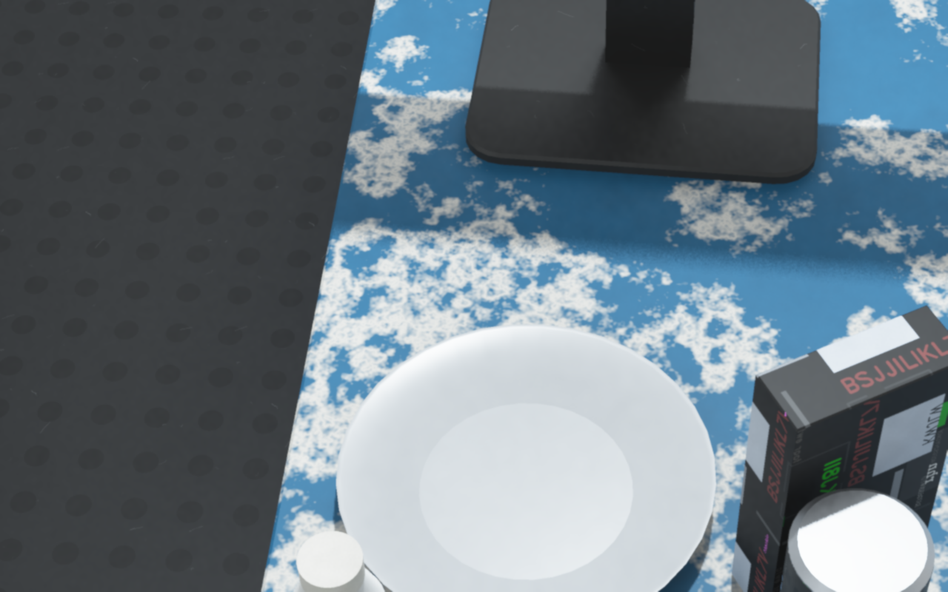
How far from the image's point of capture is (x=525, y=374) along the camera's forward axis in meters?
1.092

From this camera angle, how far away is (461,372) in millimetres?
1090

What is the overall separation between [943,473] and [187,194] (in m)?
1.199

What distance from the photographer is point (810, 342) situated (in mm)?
1112

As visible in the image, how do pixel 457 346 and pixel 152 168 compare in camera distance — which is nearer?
pixel 457 346

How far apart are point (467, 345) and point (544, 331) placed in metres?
0.045

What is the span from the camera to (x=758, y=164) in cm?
119.1

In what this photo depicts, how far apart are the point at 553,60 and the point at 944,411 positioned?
0.439m

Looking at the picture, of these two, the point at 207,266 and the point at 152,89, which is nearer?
the point at 207,266

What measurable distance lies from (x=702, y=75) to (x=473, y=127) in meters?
0.153

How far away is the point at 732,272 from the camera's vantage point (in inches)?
45.23

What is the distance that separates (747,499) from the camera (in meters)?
0.952

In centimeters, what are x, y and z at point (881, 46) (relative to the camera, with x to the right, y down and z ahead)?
(26.7, -16.4, 127.1)

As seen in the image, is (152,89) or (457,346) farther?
(152,89)

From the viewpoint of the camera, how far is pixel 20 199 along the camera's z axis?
2.093m

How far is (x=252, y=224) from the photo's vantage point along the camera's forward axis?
2056mm

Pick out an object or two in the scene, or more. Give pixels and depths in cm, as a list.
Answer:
- box [843, 434]: 88.4 cm

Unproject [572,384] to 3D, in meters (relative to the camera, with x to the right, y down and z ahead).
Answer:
(0.055, 0.050, 1.087)
